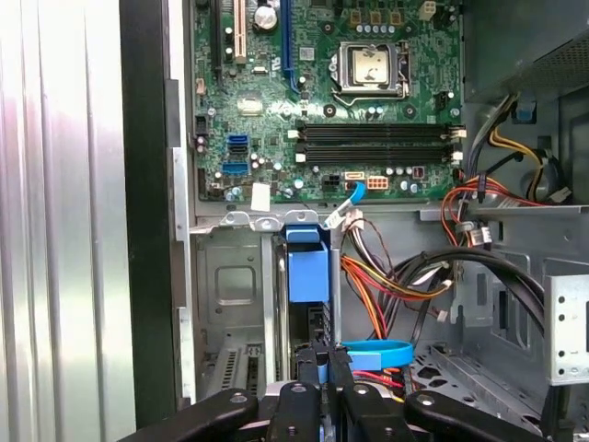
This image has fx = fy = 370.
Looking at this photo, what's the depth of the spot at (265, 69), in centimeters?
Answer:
I'd say 33.0 centimeters.
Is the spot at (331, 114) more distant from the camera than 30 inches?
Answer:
No.
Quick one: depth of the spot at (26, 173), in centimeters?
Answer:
Around 16.6 centimeters.
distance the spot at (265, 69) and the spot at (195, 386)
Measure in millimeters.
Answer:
That's roughly 269 millimeters.
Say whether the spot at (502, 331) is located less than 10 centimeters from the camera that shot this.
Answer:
No.
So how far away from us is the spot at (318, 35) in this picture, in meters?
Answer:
Its depth is about 0.334 meters.
